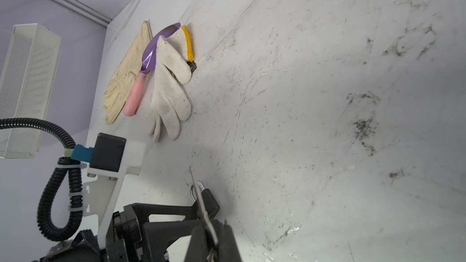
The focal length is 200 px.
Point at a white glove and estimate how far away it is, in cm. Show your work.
Location: (170, 109)
Edges: (169, 136), (173, 34)
Size in the image = √((173 − 169)² + (136 − 34)²) = 102 px
Real size ≈ 17.0 cm
Depth = focal length × real size / size in the image = 200 × 17.0 / 102 = 33.3 cm
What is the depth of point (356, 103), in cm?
16.8
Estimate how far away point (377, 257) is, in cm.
14.3
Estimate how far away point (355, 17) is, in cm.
18.0
